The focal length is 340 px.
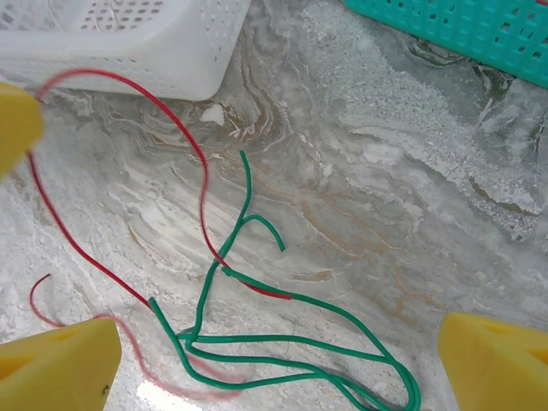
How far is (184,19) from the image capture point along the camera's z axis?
6.23 inches

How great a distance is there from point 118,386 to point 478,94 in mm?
304

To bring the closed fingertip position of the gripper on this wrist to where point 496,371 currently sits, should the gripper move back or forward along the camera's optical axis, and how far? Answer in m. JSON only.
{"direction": "back", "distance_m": 0.021}

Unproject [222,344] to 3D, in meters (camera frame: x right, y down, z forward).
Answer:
(-0.033, 0.087, 0.210)

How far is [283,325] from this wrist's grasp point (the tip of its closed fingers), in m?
0.12

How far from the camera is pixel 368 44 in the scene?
25.0 centimetres

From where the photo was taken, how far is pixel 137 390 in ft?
0.70

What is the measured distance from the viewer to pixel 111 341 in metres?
0.09

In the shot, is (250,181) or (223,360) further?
(250,181)

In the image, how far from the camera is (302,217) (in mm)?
222

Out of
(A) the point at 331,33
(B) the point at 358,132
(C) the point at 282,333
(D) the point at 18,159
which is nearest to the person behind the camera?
(D) the point at 18,159

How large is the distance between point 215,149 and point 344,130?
97 millimetres

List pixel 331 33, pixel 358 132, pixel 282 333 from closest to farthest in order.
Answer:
1. pixel 282 333
2. pixel 358 132
3. pixel 331 33

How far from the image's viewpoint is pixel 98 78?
9.78 inches

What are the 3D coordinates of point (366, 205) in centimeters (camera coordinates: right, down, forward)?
(5.8, -0.1, 21.4)

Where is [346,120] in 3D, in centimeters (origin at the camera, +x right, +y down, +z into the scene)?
(5.0, -6.0, 23.5)

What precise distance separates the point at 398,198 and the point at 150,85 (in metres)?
0.19

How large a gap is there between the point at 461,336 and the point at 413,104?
7.15 inches

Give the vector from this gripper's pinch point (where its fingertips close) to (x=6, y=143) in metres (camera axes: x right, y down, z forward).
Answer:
(-0.087, -0.055, 0.013)

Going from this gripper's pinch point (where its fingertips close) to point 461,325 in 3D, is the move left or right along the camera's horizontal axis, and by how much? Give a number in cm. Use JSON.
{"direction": "right", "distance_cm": 4.6}

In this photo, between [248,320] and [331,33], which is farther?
[331,33]

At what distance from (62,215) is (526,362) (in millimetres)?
308

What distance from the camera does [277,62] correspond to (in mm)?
266

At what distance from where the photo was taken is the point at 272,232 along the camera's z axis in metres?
0.22

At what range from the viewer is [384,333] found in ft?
0.62

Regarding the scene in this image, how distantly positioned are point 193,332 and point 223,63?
0.20 metres
